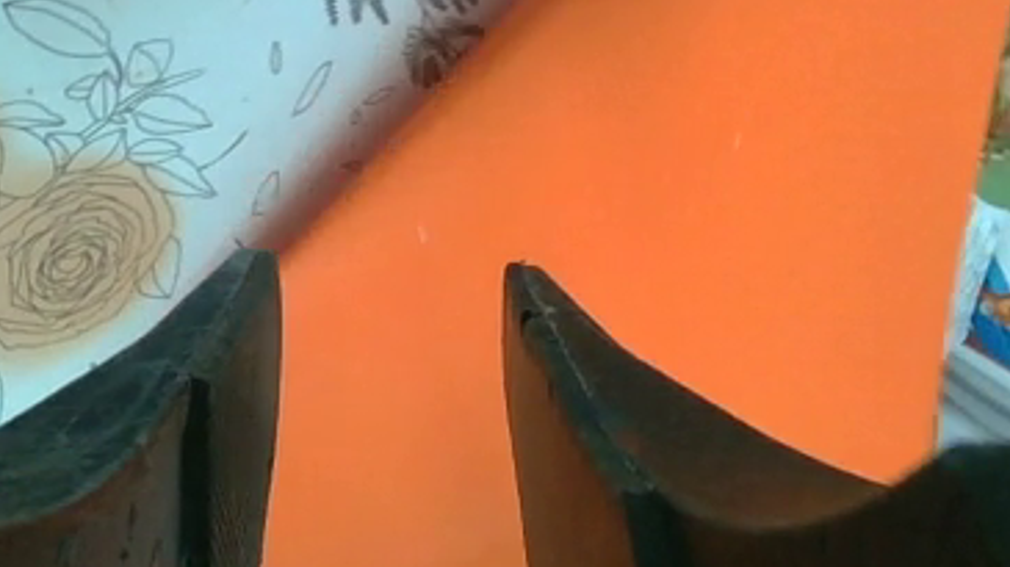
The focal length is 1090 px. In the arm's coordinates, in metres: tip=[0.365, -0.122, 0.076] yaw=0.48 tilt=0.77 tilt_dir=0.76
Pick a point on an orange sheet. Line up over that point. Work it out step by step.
Orange sheet: pixel (718, 123)
Where the gripper would land: (137, 78)
Gap right in the picture ~ 0.112 m
Gap up in the picture ~ -0.041 m
Picture right, in the arm's axes = (cos(yaw), sin(yaw)) = (cos(0.48), sin(0.48)) = (0.887, 0.462)
Picture up, in the arm's axes = (-sin(yaw), cos(yaw)) = (-0.462, 0.887)
Move = gap right * picture right + gap up * picture up = 0.112 * (0.887, 0.462) + (-0.041) * (-0.462, 0.887) = (0.118, 0.015) m
Goal = tip + move = (0.365, -0.122) + (0.118, 0.015) = (0.483, -0.107) m
Length of the move = sqrt(0.118**2 + 0.015**2) = 0.119 m
Lined up before moving (within 0.02 m)? 0.119 >= 0.02, so no
